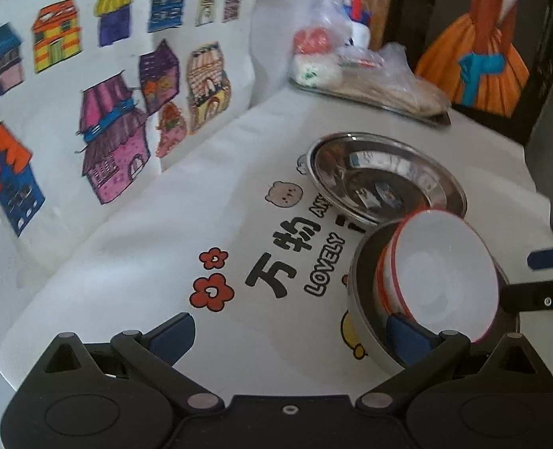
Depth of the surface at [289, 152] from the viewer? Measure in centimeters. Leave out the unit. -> 35.6
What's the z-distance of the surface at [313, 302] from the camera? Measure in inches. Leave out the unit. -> 8.3
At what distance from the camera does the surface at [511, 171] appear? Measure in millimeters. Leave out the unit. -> 399
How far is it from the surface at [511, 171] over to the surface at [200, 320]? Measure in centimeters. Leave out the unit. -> 54.0
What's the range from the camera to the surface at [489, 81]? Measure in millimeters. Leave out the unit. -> 843
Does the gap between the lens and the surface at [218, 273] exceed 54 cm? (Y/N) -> N
